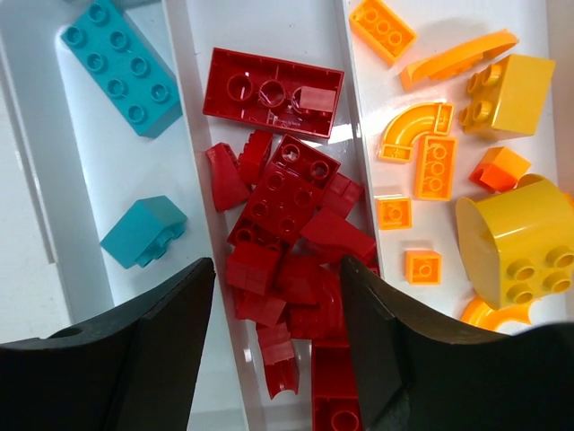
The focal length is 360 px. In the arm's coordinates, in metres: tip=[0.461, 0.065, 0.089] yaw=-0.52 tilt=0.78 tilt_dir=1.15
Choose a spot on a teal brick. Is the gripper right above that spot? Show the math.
Teal brick: pixel (108, 48)
Spot straight below the gripper: (284, 250)
Error right in the image ≈ -0.087 m
Error up in the image ≈ 0.101 m
Image right, in the arm's axes = (cos(yaw), sin(yaw)) = (cos(-0.52), sin(-0.52)) = (0.868, -0.497)
Image up, in the arm's axes = (-sin(yaw), cos(yaw)) = (0.497, 0.868)
Move = error right × image right + error up × image up = -0.087 × (0.868, -0.497) + 0.101 × (0.497, 0.868) = (-0.025, 0.131) m
Goal = tip + move = (0.461, 0.065) + (-0.025, 0.131) = (0.436, 0.196) m
Distance to move = √((-0.025)² + 0.131²) = 0.133 m
Lined up (within 0.02 m)? 0.133 ≥ 0.02, so no
